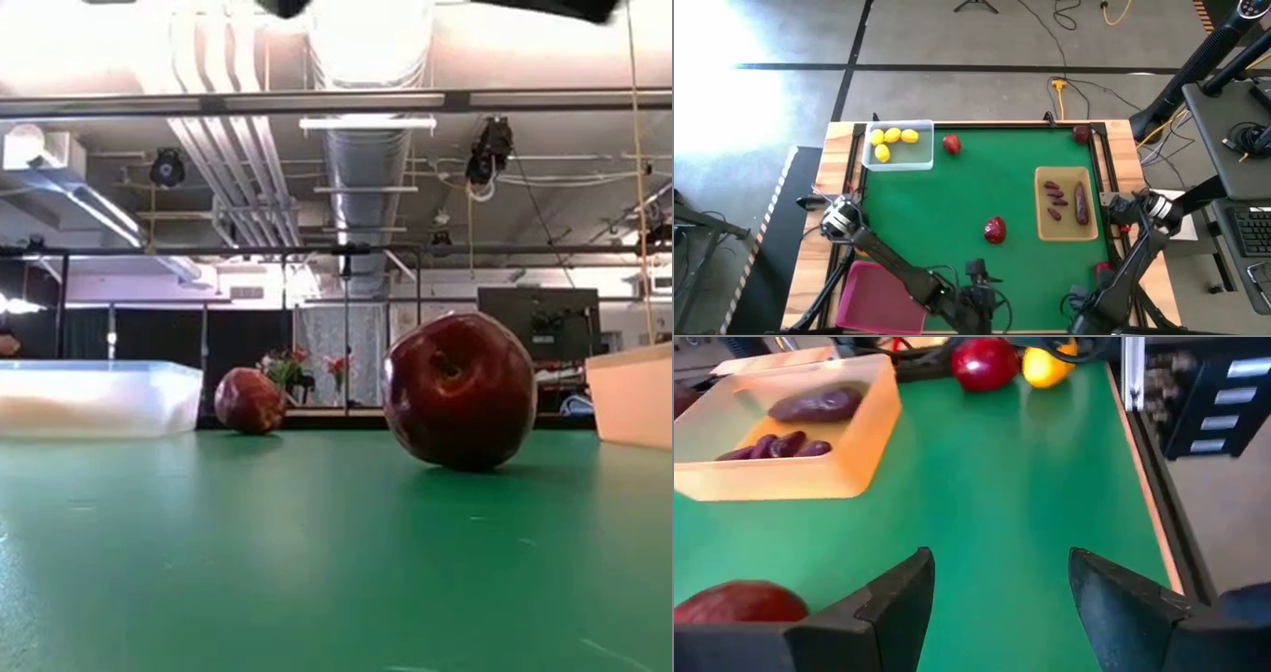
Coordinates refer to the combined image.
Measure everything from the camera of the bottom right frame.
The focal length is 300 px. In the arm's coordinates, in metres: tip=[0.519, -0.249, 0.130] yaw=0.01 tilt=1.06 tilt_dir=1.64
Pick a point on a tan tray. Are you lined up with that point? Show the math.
Tan tray: pixel (865, 449)
Where the gripper would land if lowered vertically: (1013, 652)
Gap right in the image ≈ -0.138 m
Gap up in the image ≈ 0.199 m
Image right, in the arm's axes = (cos(yaw), sin(yaw)) = (cos(0.01), sin(0.01)) = (1.000, 0.010)
Image up, in the arm's axes = (-sin(yaw), cos(yaw)) = (-0.010, 1.000)
Move = gap right * image right + gap up * image up = -0.138 * (1.000, 0.010) + 0.199 * (-0.010, 1.000) = (-0.140, 0.198) m
Target = tip + move = (0.519, -0.249) + (-0.140, 0.198) = (0.379, -0.051) m
Distance to move = sqrt((-0.140)^2 + 0.198^2) = 0.242 m
Lined up (within 0.02 m)? 0.242 >= 0.02, so no
